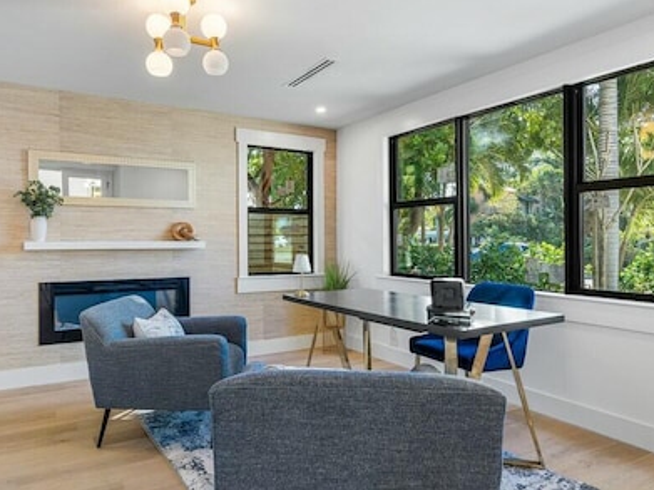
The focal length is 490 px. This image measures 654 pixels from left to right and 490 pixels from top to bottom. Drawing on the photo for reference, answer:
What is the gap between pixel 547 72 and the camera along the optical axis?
11.3 feet

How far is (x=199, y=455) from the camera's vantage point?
257 centimetres

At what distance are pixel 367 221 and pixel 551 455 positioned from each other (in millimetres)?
2810

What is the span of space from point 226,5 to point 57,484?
2.56 m

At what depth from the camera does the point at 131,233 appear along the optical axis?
421cm

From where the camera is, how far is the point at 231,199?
4.75 meters

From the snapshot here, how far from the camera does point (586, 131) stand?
3.32m

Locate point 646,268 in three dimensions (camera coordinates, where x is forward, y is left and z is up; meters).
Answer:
(3.03, -1.85, -0.14)

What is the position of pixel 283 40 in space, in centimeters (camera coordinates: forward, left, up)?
(307, 28, 126)

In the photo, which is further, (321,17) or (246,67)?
(246,67)

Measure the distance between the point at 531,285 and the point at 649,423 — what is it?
1.09 m

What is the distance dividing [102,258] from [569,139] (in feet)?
12.0

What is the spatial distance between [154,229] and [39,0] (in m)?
2.19

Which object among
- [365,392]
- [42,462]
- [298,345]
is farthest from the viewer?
[298,345]

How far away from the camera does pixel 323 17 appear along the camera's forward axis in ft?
9.15

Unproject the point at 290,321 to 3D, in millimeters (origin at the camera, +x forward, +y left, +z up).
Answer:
(5090, 400, -807)

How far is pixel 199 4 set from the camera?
2578 millimetres

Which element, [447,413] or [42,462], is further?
[42,462]

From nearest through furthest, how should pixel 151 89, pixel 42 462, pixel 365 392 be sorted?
pixel 365 392
pixel 42 462
pixel 151 89

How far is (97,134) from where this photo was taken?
13.3 feet

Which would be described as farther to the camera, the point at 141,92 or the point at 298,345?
the point at 298,345

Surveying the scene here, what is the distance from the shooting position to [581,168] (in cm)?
332

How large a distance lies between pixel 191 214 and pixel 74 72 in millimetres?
1532
